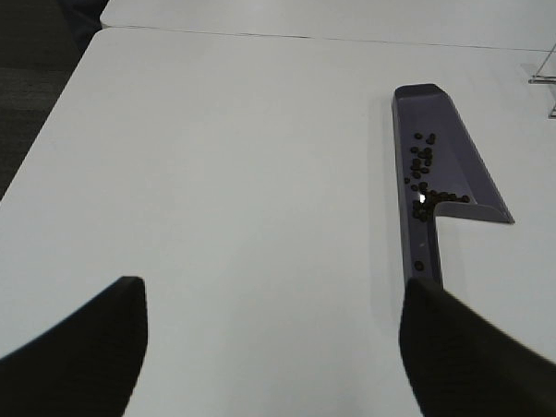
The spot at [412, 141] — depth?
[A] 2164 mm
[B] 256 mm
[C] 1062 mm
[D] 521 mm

[D]

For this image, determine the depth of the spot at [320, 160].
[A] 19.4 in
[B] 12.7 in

[A]

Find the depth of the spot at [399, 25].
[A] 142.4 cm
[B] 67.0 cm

[B]

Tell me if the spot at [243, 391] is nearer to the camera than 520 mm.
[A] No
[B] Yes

[B]

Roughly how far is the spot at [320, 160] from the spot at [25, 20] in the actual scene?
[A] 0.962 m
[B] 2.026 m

[B]

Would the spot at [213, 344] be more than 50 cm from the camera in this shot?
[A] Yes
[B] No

[B]

